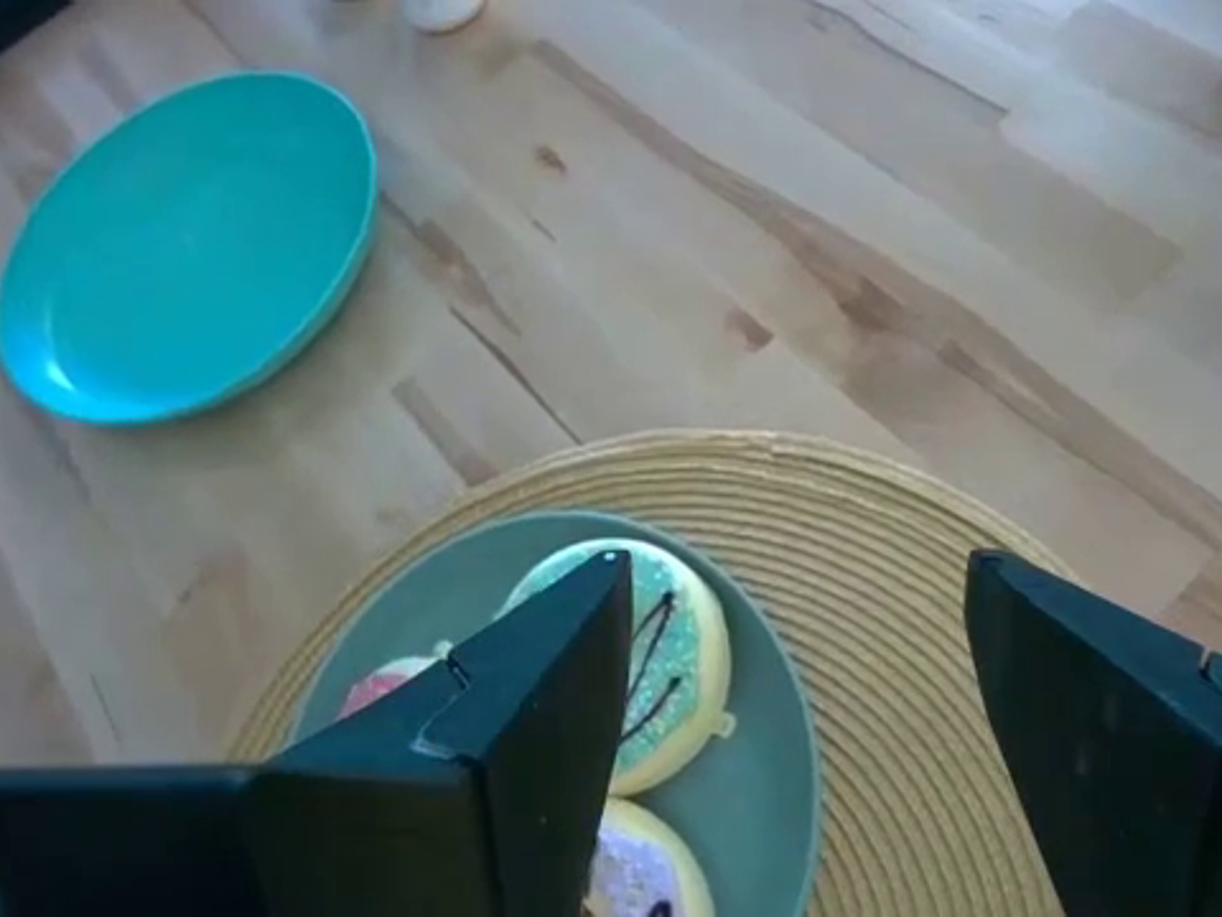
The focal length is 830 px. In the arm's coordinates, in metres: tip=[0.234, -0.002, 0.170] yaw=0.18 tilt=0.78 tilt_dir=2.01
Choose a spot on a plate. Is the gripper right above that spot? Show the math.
Plate: at (192, 245)
Going straight down, the gripper lands at: (903, 720)
Offset right in the image ≈ -0.332 m
Offset up in the image ≈ 0.228 m
Image right, in the arm's axes = (cos(yaw), sin(yaw)) = (cos(0.18), sin(0.18)) = (0.984, 0.179)
Image up, in the arm's axes = (-sin(yaw), cos(yaw)) = (-0.179, 0.984)
Move = offset right × image right + offset up × image up = -0.332 × (0.984, 0.179) + 0.228 × (-0.179, 0.984) = (-0.368, 0.165) m
Goal = tip + move = (0.234, -0.002) + (-0.368, 0.165) = (-0.134, 0.163) m
Length of the move = √((-0.368)² + 0.165²) = 0.403 m
Lined up (within 0.02 m)? 0.403 ≥ 0.02, so no
